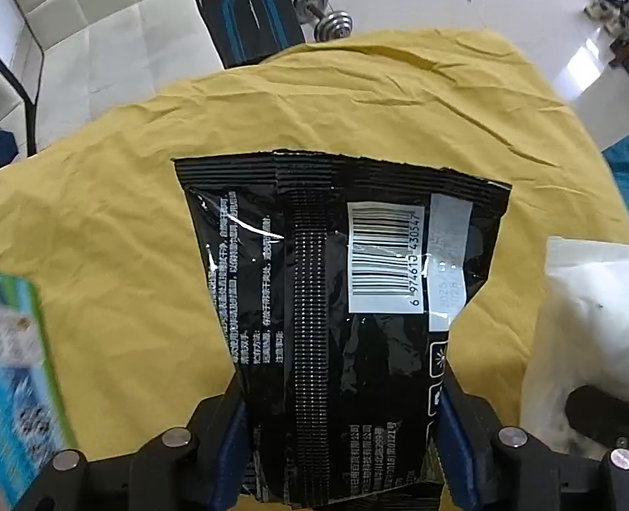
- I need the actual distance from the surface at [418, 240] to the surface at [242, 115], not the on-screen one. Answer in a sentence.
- The straight-line distance between the surface at [418, 240] and the surface at [242, 115] is 22.5 centimetres.
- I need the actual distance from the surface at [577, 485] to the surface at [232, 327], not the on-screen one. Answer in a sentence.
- The straight-line distance between the surface at [577, 485] and the surface at [232, 327] is 9.3 centimetres.
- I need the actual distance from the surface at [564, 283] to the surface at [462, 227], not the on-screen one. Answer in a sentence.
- The straight-line distance between the surface at [564, 283] and the surface at [462, 227] is 5.4 centimetres.
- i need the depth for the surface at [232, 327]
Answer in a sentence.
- The z-distance from the camera to the surface at [232, 327] is 9.9 centimetres.
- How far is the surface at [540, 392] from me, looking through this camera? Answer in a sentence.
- The camera is separated from the surface at [540, 392] by 13.4 centimetres.
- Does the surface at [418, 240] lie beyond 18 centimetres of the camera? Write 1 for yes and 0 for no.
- 0
